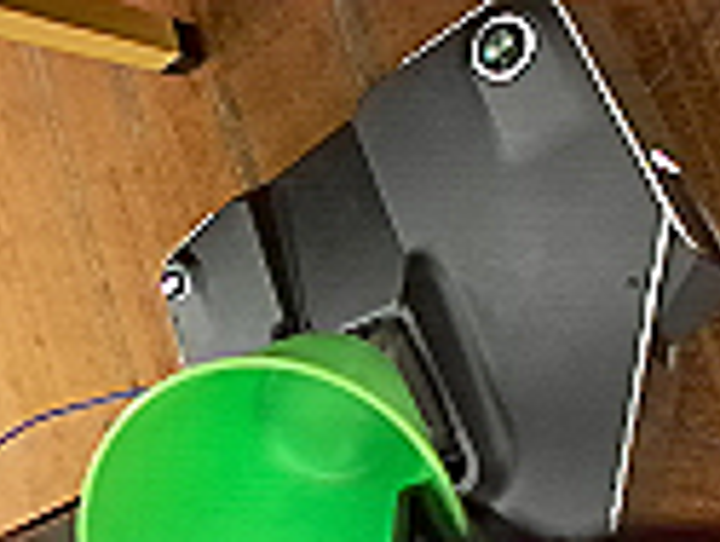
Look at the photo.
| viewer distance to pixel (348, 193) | 61.3 centimeters |
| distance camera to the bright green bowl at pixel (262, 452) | 16.2 centimeters |
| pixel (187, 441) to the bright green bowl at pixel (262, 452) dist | 2.9 centimeters |
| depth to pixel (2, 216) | 162.3 centimeters |
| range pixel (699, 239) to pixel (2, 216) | 184.5 centimeters |
